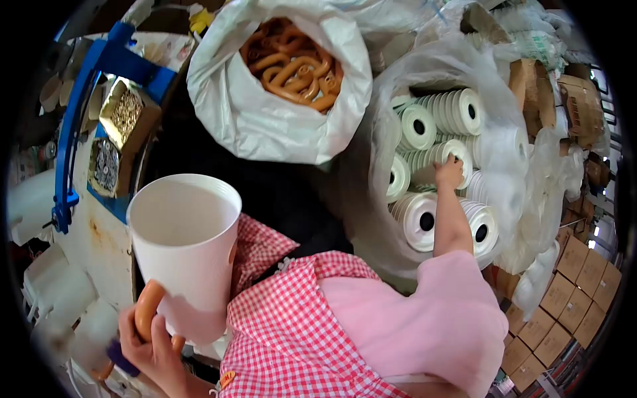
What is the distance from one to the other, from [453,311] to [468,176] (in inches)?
25.97

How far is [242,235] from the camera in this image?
14.34 inches

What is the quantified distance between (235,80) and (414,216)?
56.3 cm

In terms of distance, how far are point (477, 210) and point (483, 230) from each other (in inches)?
3.16

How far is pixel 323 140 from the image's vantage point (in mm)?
420

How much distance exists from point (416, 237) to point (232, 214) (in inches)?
19.74

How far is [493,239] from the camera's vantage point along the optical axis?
477 millimetres

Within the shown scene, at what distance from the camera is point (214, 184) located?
0.27m

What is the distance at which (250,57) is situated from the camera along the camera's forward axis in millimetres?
367

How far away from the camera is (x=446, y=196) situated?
1.476 feet

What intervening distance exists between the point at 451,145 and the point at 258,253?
0.67 m

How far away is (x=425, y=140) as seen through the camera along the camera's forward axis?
669 mm

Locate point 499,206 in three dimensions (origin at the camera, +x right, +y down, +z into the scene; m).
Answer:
(0.555, 0.000, 0.445)

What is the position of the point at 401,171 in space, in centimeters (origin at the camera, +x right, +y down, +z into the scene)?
(28.2, -12.0, 65.0)

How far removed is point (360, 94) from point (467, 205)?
1.493ft

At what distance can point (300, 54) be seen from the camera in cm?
42.0

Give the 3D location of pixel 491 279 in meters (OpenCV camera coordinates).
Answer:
(1.437, 0.601, 1.164)

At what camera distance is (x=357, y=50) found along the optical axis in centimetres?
27.2
